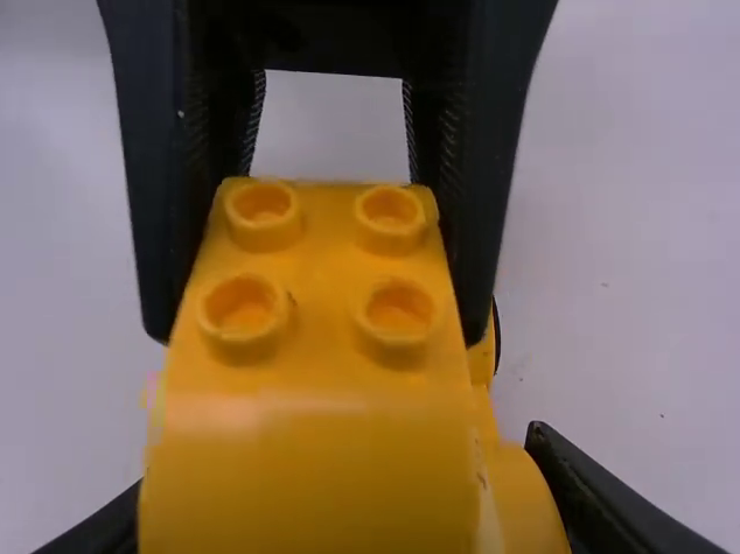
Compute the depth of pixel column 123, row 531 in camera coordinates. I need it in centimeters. 5.7cm
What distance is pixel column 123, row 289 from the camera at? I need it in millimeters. 140mm
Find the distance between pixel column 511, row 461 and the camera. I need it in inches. 2.8in
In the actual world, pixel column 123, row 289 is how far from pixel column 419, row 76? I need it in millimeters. 107mm
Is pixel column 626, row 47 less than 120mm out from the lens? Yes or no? no
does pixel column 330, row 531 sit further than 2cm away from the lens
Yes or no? yes
